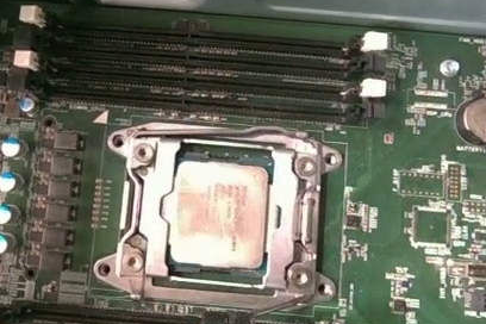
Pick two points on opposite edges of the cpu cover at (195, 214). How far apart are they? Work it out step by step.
Physical span ≈ 8.1 cm
Edge pixels: (125, 210), (317, 222)
Span in the image = √((317 - 125)² + (222 - 210)²) = 192 px
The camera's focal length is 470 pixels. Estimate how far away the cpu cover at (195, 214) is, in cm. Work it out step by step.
Distance from the camera = focal length × physical span / span in the image = 470 × 8.1 / 192 = 19.8 cm
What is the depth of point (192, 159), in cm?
20.4
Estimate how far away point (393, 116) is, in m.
0.211
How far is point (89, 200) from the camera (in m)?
0.207
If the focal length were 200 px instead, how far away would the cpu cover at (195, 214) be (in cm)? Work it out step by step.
Distance from the camera = focal length × physical span / span in the image = 200 × 8.1 / 192 = 8.4 cm
